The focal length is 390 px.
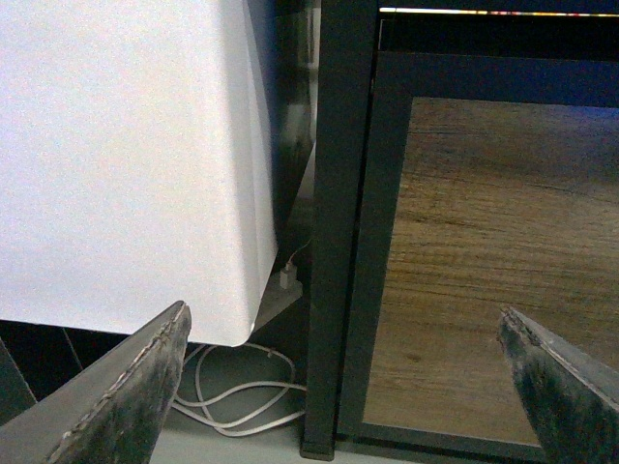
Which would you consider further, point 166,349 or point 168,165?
point 168,165

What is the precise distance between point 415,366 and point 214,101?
373 millimetres

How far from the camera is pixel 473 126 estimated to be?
0.976ft

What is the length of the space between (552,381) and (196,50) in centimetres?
22.9

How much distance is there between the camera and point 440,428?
522mm

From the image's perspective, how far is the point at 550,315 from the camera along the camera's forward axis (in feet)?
1.255

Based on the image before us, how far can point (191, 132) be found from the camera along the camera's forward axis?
245 millimetres

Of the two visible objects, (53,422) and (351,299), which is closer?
(53,422)

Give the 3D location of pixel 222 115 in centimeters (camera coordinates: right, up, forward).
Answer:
(-5.4, 7.6, 24.3)

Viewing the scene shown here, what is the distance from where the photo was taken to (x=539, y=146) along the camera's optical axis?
0.299m

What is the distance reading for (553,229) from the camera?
335mm

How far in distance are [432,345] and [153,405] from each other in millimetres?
399

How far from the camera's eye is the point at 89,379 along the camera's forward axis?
70 millimetres

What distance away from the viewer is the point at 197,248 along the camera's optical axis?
11.59 inches

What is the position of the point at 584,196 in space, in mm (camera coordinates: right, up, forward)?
(229, 33, 317)

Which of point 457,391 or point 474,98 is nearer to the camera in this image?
point 474,98

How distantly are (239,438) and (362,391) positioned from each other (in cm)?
25.7
